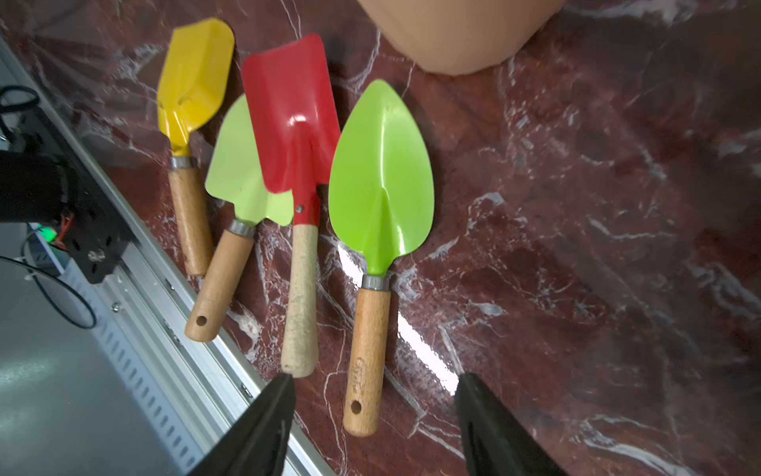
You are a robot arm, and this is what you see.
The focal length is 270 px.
From the wrist camera's view, on which side of the gripper, right or left, could another object sit while sharing the yellow scoop at 193,78's side? -> Left.
In a horizontally flipped copy of this photo, is the yellow scoop at 193,78 to the right or left of the pointed lime-green trowel at 381,173? -> Right.
Which of the pointed lime-green trowel at 381,173 or the yellow scoop at 193,78 survives longer if the picture is cropped upward from its bottom? -> The yellow scoop.
